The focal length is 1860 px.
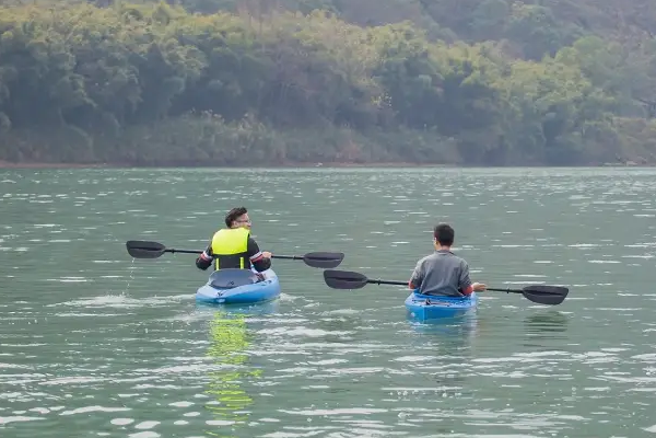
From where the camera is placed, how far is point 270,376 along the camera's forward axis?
863 inches

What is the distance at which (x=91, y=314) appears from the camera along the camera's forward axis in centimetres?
2884

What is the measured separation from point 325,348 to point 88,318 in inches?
205

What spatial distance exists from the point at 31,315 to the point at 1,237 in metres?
20.0

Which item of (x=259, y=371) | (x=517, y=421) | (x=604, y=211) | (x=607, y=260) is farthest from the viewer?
(x=604, y=211)

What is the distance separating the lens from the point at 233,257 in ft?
96.9

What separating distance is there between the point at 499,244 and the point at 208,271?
10.0 m

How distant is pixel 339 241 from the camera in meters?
47.0

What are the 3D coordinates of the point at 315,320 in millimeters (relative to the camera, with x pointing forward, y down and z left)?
(28293, 1534, 190)

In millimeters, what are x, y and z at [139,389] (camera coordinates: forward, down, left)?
(20912, 1901, 2109)

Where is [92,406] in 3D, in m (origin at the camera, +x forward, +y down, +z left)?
(19.65, 1.97, 2.47)

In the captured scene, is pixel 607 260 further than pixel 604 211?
No

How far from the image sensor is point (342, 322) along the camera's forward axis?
27.9m

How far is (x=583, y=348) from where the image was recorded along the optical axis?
24710 millimetres

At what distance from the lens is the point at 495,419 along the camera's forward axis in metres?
18.8

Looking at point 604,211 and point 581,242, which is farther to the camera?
point 604,211

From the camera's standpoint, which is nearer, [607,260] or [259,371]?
[259,371]

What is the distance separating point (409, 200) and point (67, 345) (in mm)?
50477

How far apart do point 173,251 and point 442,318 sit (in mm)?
7507

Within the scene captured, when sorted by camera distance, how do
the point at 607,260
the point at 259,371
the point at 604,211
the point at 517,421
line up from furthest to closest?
the point at 604,211 → the point at 607,260 → the point at 259,371 → the point at 517,421

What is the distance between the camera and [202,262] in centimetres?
3030

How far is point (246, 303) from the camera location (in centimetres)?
2976

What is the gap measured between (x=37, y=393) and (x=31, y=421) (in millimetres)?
1768
